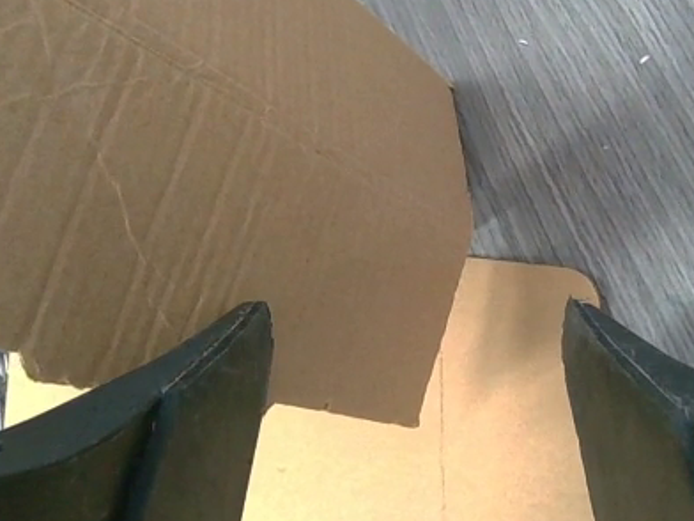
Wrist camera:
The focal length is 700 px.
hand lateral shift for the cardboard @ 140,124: Left: 2 inches
